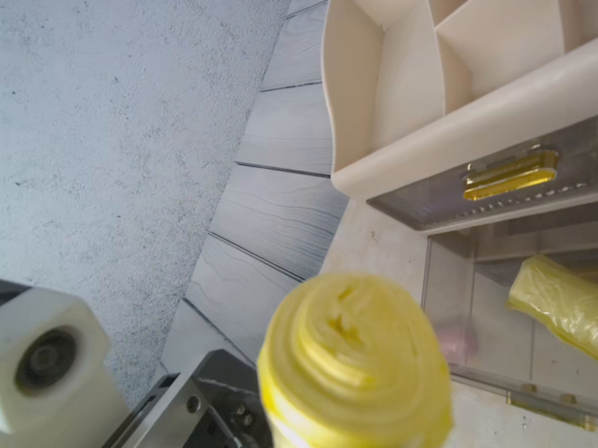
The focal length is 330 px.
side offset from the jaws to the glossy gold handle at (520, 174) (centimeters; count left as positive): -9.4
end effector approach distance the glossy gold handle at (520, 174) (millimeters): 108
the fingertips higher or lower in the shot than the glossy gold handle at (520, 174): lower
